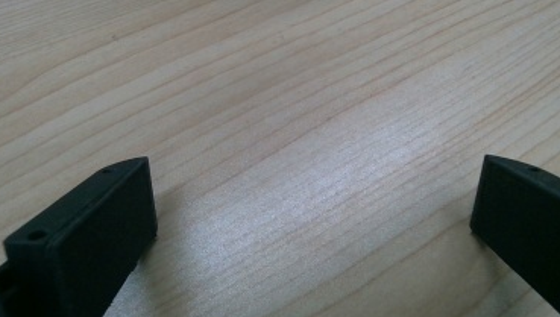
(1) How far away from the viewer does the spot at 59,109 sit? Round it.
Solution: 10 cm.
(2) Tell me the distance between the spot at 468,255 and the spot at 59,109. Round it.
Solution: 12 cm.
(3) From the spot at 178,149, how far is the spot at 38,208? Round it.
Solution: 4 cm.
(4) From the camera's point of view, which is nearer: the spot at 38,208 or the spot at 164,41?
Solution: The spot at 38,208.
